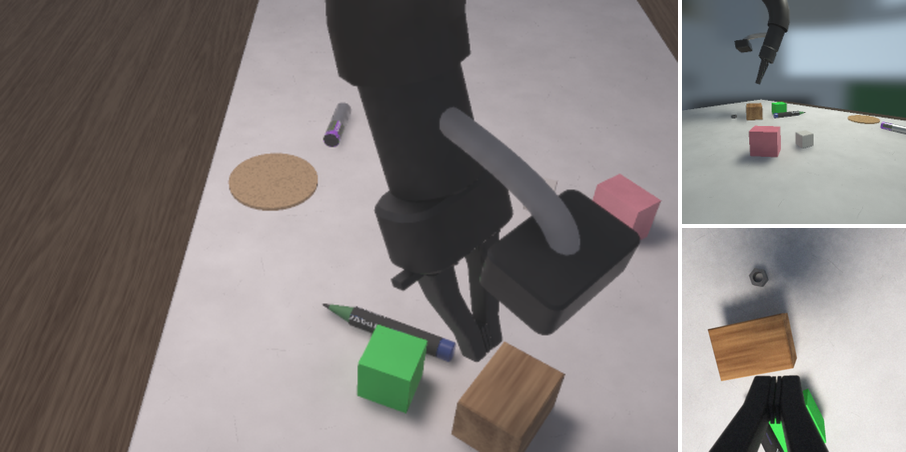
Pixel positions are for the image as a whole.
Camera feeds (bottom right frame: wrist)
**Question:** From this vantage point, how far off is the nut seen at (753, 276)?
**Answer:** 202 millimeters

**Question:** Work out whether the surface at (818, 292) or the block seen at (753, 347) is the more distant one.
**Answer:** The surface at (818, 292)

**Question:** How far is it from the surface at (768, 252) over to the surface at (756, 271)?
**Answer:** 24 millimeters

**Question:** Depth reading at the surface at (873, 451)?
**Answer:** 222 millimeters

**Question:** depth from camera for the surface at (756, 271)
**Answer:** 199 millimeters

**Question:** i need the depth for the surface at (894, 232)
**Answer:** 190 millimeters

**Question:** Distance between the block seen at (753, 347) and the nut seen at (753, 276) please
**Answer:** 75 millimeters

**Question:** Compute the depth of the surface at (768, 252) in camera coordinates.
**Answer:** 203 millimeters

